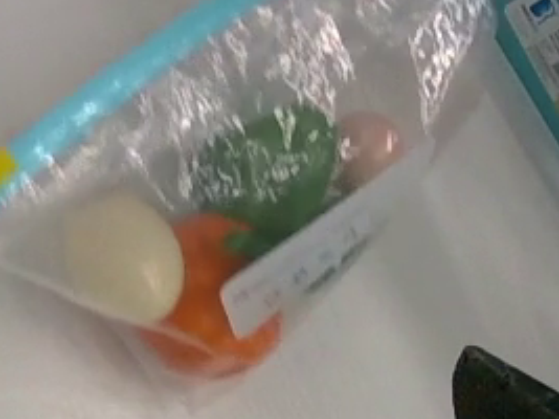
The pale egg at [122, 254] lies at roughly 32.3 cm from the camera.
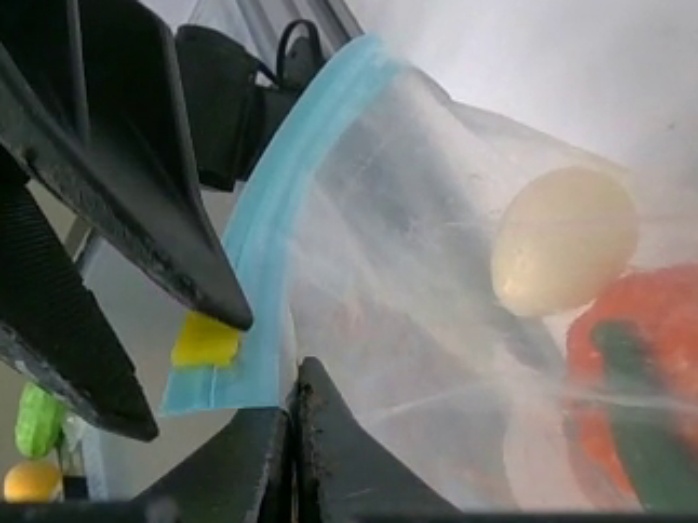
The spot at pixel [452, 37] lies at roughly 49.7 cm from the camera.
